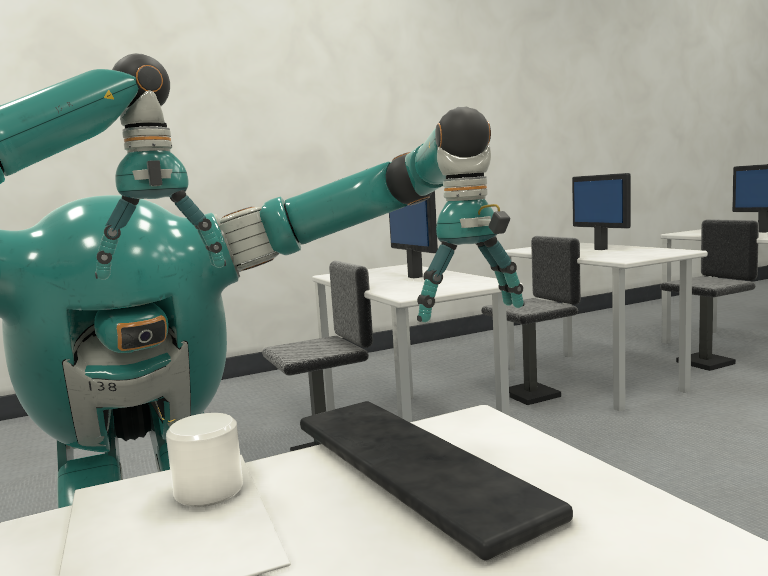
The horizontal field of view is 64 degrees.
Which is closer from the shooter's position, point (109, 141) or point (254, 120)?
point (109, 141)

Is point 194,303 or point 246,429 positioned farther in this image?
point 246,429

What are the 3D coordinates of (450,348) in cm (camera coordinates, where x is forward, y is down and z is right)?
(428.6, 42.0, 46.2)

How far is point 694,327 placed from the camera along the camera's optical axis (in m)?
4.428

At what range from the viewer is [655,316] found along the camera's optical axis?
4846 millimetres

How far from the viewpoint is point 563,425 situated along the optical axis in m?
2.818

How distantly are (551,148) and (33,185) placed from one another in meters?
3.605

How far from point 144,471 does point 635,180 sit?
14.713 feet

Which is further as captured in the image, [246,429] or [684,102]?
[684,102]

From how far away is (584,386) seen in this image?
3.326 metres

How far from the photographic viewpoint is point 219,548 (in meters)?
0.658

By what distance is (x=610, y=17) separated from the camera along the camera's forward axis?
4.971m

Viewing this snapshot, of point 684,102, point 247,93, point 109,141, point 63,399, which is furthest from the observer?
point 684,102

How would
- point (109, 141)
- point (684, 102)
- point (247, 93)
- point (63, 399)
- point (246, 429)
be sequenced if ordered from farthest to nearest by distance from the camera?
point (684, 102) > point (247, 93) > point (109, 141) > point (246, 429) > point (63, 399)

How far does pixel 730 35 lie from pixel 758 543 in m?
6.243

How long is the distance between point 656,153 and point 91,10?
4.453 metres

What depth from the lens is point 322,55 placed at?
3982 mm

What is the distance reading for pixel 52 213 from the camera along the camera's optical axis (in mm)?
1052

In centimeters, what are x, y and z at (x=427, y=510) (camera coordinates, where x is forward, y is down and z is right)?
(68.4, 24.7, 4.8)

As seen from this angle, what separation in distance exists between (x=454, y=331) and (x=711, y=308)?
1.737 m

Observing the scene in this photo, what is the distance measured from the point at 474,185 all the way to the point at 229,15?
341.9 cm

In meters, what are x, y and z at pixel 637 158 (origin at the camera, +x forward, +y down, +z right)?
(5.271, -1.107, 2.167)

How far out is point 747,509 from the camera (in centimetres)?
202.8
